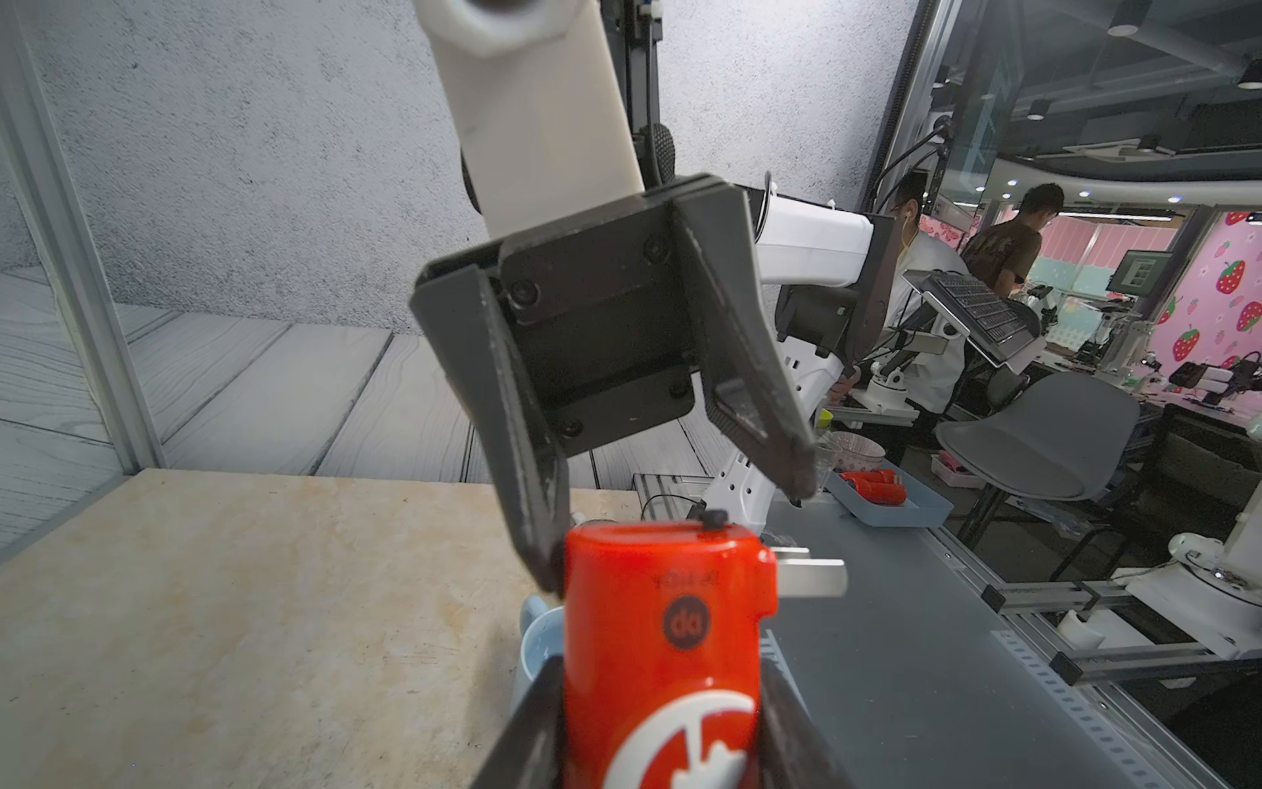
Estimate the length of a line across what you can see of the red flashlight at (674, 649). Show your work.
True span ≈ 3.2 cm
Edge pixels: (564, 649), (759, 649)
Apparent span = 759 − 564 = 195 px
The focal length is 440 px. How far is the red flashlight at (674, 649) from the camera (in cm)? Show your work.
Depth = focal length × true span / apparent span = 440 × 3.2 / 195 = 7.2 cm
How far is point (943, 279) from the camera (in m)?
0.635
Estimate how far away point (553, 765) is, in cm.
7.3
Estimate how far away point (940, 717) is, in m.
0.481
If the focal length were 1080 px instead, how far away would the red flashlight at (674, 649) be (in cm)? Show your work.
Depth = focal length × true span / apparent span = 1080 × 3.2 / 195 = 17.7 cm
